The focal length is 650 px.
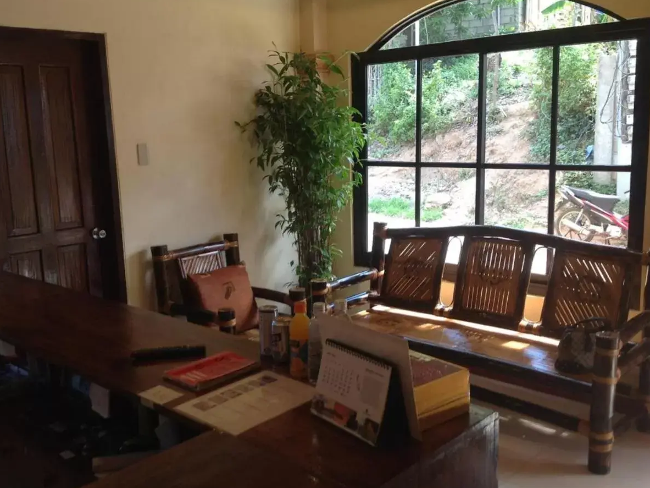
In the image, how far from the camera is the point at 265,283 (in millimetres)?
4716

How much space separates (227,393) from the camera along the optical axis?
1770 millimetres

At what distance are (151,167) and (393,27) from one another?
1852mm

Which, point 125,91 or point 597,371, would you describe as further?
point 125,91

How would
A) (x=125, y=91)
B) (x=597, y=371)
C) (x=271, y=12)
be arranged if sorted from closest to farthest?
(x=597, y=371)
(x=125, y=91)
(x=271, y=12)

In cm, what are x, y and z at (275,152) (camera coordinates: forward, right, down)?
(450, -34, -63)

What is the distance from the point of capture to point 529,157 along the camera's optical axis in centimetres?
388

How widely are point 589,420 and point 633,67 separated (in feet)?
5.96

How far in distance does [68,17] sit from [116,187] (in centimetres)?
95

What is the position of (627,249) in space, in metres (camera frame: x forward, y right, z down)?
(3.19, 1.46, 0.03)

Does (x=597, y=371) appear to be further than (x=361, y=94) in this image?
No

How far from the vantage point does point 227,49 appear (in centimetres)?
427

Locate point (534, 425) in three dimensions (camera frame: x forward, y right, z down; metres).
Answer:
(3.37, 1.07, 0.93)

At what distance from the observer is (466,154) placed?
418 centimetres

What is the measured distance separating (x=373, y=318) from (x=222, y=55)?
1956 millimetres

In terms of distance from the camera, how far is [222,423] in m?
1.59

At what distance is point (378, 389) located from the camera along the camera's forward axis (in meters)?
1.49

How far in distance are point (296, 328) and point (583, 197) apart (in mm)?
2411

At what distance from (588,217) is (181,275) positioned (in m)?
2.40

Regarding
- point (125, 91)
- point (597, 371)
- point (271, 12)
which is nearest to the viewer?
point (597, 371)

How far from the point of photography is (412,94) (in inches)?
173

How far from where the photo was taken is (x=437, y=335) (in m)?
3.53
